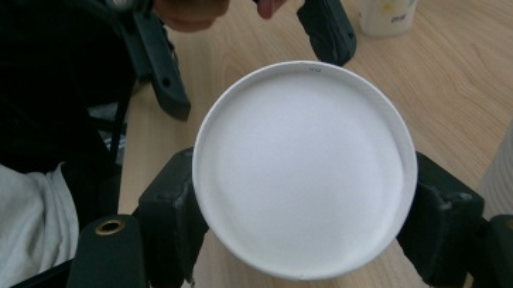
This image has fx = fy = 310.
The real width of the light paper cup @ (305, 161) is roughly 5 cm.
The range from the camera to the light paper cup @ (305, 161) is 8 cm.
